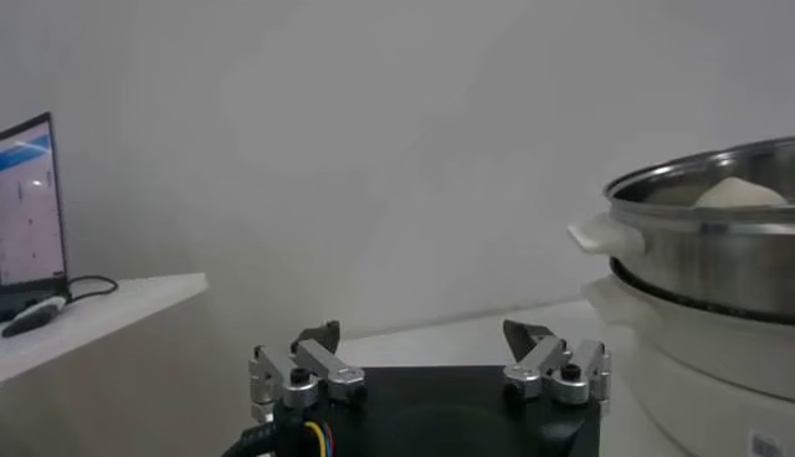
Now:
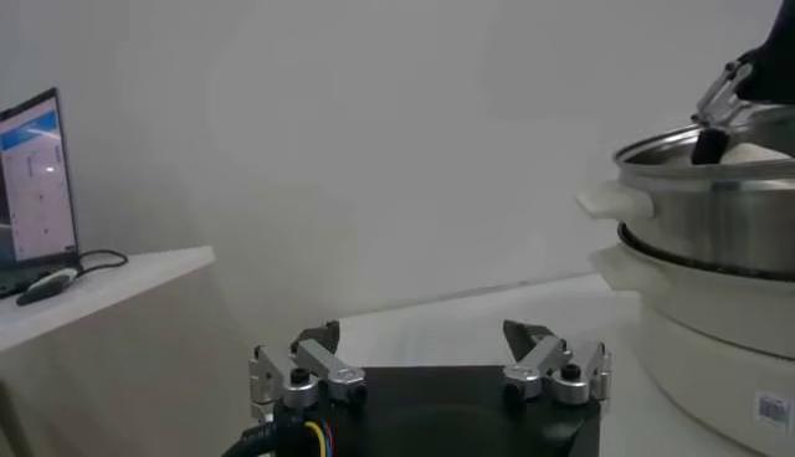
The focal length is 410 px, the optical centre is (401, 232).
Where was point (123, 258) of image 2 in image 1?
[113, 284]
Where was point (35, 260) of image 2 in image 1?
[21, 285]
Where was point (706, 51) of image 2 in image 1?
[690, 83]
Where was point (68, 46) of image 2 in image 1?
[63, 70]
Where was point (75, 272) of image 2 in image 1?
[63, 300]
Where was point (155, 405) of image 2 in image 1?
[142, 431]
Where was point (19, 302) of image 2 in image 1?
[4, 334]
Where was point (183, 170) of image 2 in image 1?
[176, 193]
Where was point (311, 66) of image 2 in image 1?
[306, 92]
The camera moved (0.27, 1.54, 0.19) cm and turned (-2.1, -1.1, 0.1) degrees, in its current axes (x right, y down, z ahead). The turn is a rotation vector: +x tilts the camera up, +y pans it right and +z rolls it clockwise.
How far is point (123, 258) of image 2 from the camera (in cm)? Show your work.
Match in image 1: (113, 284)
Lens distortion: small
Corrected for the turn = (113, 284) rotated by (2.1, 1.1, -0.1) degrees = (126, 269)
Disparity in y = 269 − 258 = 11 px
Pixels from centre = 269 − 232 = 37 px
Depth = (focal length × move down − pixels from centre × move ahead) ÷ disparity = (410 × 1.54 − 37 × 0.19) ÷ 11 = (631.4 − 7.03) ÷ 11 = 624.37 ÷ 11 = 56.8 cm
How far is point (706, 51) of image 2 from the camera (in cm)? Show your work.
Match in image 1: (690, 83)
Lens distortion: small
Corrected for the turn = (690, 83) rotated by (2.1, 1.1, -0.1) degrees = (706, 63)
Disparity in y = 63 − 51 = 12 px
Pixels from centre = 63 − 232 = -169 px
Depth = (focal length × move down − pixels from centre × move ahead) ÷ disparity = (410 × 1.54 − (-169) × 0.19) ÷ 12 = (631.4 − (-32.11)) ÷ 12 = 663.51 ÷ 12 = 55.3 cm
